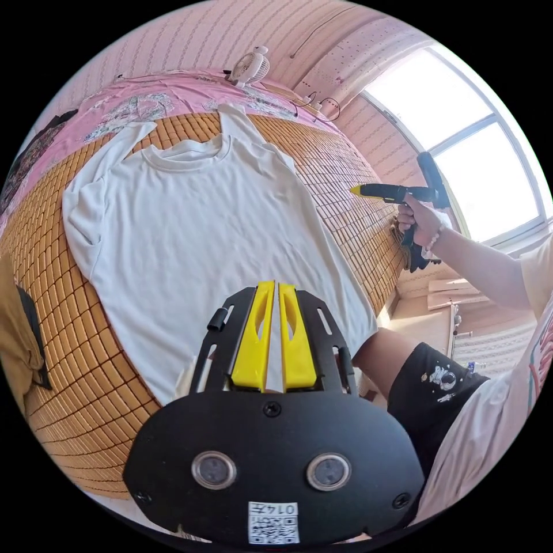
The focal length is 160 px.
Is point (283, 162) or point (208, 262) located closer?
point (208, 262)

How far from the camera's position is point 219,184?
29.6cm

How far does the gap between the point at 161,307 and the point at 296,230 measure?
1.001ft

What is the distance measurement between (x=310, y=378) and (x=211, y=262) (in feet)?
0.789

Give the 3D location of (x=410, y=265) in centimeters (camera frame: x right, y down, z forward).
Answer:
(66.4, -8.7, 65.0)

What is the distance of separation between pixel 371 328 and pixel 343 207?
39.6 centimetres

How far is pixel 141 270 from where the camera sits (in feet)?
0.642

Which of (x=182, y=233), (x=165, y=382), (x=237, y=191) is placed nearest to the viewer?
(x=165, y=382)

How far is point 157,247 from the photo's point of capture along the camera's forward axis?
0.216 meters

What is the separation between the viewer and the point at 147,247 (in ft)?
0.680

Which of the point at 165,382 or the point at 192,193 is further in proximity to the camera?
the point at 192,193

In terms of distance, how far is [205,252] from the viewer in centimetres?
25.3

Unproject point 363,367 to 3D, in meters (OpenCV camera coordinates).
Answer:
(0.260, 0.256, 0.412)

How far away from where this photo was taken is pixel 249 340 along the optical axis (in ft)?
0.253

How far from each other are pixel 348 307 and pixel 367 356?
18.2 cm

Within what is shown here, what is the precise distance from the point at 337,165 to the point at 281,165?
1.227 feet

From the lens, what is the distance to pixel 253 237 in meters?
0.302

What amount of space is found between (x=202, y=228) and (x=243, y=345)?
0.251m

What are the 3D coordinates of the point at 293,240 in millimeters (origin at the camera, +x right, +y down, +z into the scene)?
(34, -91, 343)

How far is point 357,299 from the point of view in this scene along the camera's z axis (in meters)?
0.398

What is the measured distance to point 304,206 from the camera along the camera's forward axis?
0.382 metres

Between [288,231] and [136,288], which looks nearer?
[136,288]

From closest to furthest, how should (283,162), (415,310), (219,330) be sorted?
(219,330), (283,162), (415,310)
